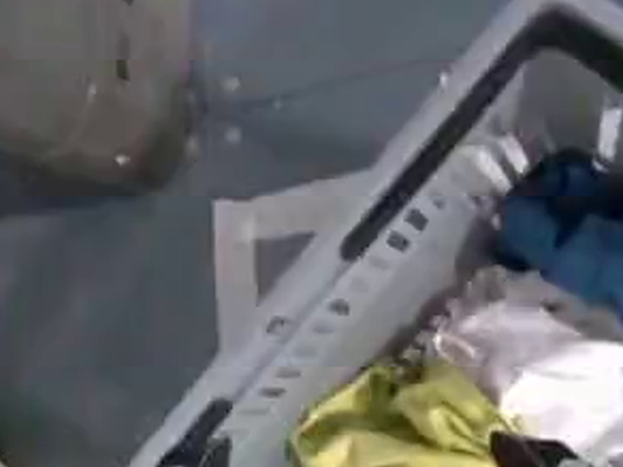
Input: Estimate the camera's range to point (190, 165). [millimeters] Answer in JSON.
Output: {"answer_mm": 678}
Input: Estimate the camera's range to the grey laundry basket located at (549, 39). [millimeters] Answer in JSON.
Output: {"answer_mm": 349}
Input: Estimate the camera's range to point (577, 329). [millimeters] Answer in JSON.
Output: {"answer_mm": 422}
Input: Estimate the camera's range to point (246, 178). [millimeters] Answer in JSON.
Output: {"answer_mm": 653}
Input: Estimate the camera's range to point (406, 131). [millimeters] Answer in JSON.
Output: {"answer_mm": 358}
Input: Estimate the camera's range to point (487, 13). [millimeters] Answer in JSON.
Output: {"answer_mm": 592}
